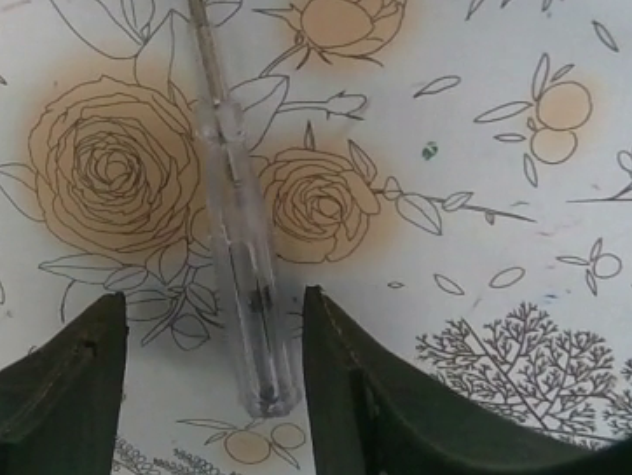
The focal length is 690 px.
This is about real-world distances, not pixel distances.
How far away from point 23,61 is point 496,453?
0.111m

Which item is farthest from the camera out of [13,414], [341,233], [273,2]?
[341,233]

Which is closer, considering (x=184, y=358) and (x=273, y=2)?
(x=273, y=2)

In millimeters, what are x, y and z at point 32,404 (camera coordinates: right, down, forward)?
(-35, 21, 82)

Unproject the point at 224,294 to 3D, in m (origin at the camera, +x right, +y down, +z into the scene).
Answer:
(-0.021, 0.013, 0.153)

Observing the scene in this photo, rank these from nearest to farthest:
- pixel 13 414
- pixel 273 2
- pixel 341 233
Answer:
pixel 13 414 → pixel 273 2 → pixel 341 233

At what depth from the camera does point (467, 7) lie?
0.129 metres

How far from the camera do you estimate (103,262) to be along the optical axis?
0.490 feet

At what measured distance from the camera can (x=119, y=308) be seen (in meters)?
0.136

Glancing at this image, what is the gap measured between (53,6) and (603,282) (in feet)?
0.413

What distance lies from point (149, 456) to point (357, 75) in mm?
109

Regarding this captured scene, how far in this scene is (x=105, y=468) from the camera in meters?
0.120

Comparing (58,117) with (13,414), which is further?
(58,117)

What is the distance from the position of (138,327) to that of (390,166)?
68mm

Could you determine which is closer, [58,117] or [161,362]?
[58,117]

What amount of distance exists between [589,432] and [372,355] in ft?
0.287

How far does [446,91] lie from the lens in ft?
0.443

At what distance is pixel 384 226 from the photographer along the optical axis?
0.482 feet

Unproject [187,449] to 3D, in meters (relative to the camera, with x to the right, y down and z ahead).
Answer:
(-0.033, 0.054, 0.173)

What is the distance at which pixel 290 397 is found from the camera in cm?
16.6

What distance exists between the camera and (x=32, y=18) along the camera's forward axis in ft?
0.414

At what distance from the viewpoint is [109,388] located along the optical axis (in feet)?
0.404

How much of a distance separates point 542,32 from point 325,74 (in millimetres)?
40
